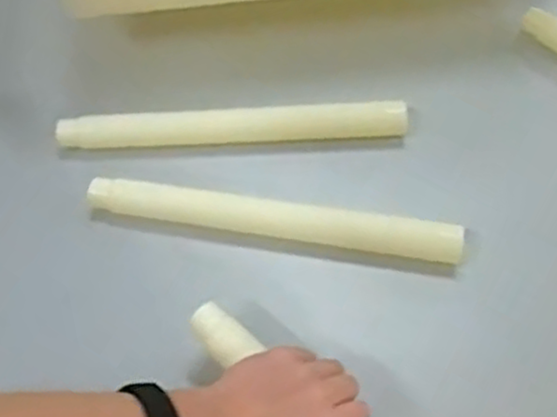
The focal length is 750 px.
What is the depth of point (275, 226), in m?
0.611
